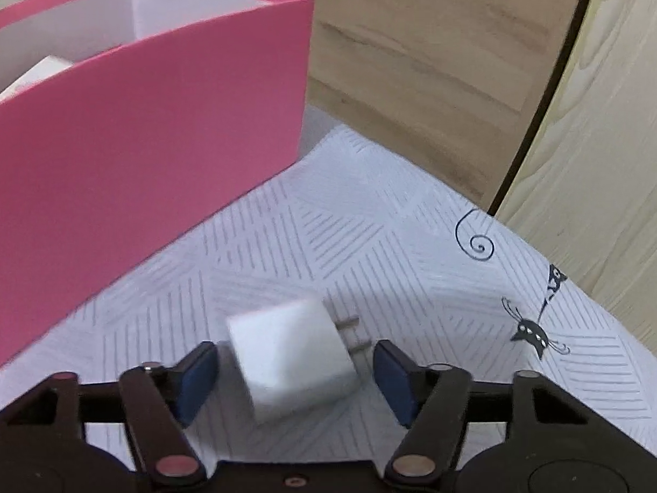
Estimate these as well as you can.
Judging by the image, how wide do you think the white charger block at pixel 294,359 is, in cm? Roughly 4.0 centimeters.
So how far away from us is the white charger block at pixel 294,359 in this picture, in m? Maybe 0.148 meters.
